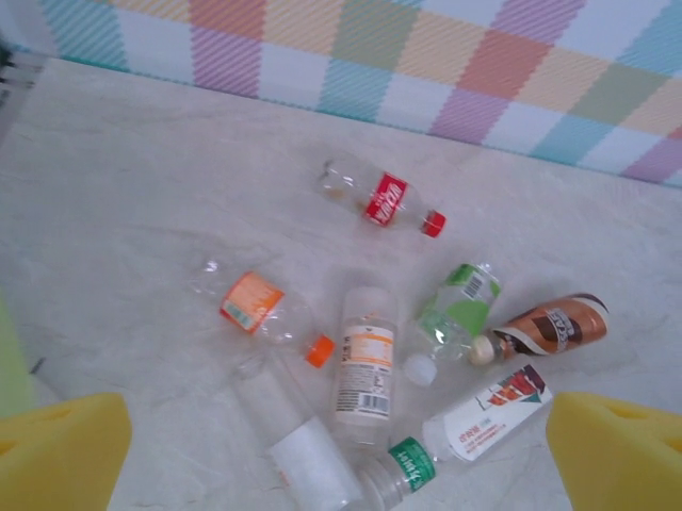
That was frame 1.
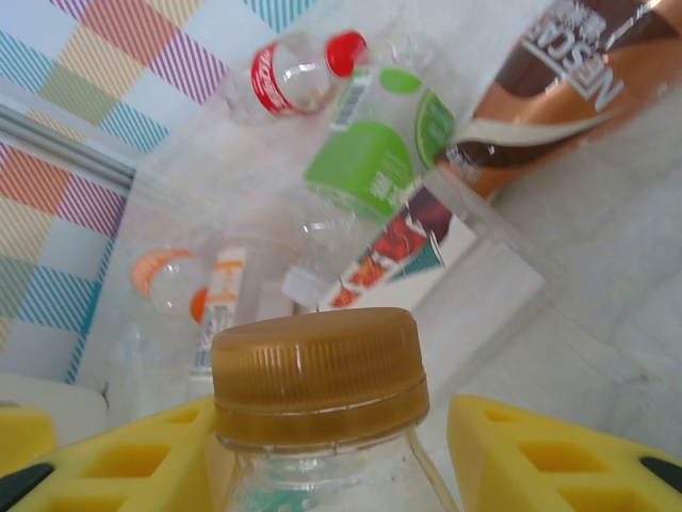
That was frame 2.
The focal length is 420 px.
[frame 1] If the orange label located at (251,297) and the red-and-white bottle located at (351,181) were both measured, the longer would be the red-and-white bottle.
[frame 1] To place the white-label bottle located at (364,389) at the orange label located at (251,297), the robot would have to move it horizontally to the left in the image.
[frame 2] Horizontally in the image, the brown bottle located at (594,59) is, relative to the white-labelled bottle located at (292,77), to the right.
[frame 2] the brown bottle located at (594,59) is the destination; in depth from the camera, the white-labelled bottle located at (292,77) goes closer
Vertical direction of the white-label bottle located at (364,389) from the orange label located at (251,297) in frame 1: down
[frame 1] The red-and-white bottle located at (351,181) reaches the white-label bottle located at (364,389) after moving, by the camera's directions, 0.6 centimeters right, 20.7 centimeters down and 10.7 centimeters back.
